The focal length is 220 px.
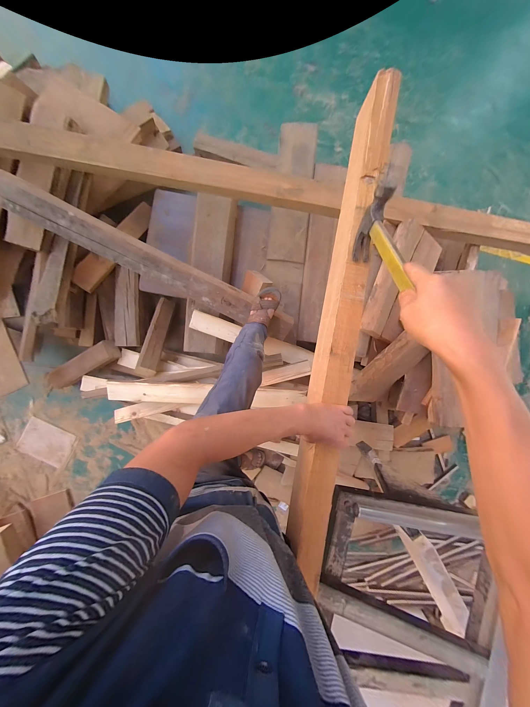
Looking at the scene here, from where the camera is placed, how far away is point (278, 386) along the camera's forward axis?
3.545 feet

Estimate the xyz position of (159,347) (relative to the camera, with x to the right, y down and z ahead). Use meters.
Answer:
(-0.548, -0.032, 1.158)

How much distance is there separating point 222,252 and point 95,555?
1.22 m

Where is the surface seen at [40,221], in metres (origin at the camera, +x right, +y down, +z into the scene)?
(-0.881, -0.516, 0.874)

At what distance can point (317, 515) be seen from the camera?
1.598ft

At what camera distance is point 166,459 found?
0.887 feet

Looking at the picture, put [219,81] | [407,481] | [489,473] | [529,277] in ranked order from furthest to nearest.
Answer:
[529,277]
[219,81]
[407,481]
[489,473]

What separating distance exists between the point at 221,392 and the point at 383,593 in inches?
77.82

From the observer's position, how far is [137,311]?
1185mm

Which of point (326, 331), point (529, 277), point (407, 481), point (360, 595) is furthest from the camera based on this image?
point (529, 277)

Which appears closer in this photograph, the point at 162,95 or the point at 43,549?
the point at 43,549

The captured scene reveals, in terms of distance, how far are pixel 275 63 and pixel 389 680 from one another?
2.89 meters

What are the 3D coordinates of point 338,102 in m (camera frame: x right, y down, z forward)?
(0.459, -1.571, 1.395)

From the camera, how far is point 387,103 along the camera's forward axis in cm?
50.7

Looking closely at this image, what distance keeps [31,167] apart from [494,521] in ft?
5.52

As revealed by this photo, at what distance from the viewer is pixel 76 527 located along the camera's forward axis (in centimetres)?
18.5

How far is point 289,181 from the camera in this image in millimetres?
944

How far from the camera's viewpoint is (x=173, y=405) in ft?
3.65

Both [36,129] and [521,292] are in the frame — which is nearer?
[36,129]

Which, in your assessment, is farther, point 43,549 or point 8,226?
point 8,226

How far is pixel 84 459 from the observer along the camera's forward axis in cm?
132.7

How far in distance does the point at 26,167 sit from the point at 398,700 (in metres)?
2.79

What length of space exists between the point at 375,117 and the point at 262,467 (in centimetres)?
153.3
